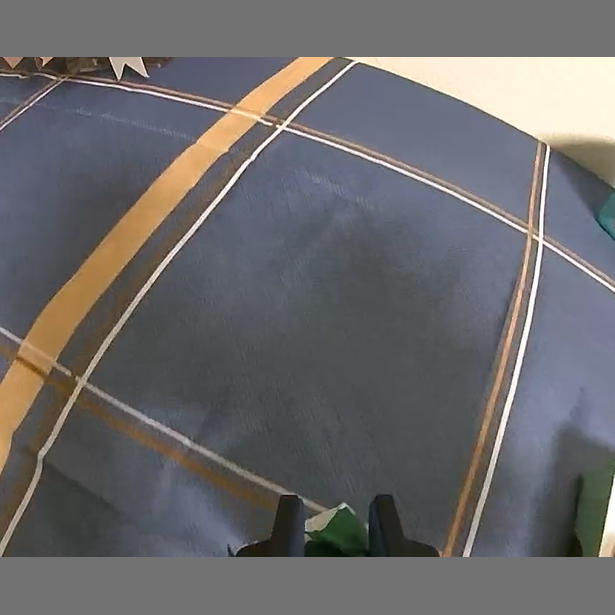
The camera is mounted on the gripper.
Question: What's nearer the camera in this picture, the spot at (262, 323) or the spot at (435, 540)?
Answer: The spot at (435, 540)

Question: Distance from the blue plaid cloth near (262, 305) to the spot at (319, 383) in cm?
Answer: Approximately 5.0 cm

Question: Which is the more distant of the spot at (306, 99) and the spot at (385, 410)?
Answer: The spot at (306, 99)

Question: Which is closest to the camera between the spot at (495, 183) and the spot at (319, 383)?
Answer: The spot at (319, 383)

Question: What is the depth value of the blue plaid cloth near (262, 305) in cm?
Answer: Approximately 22.3 cm

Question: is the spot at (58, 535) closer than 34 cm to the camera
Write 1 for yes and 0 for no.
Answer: 1

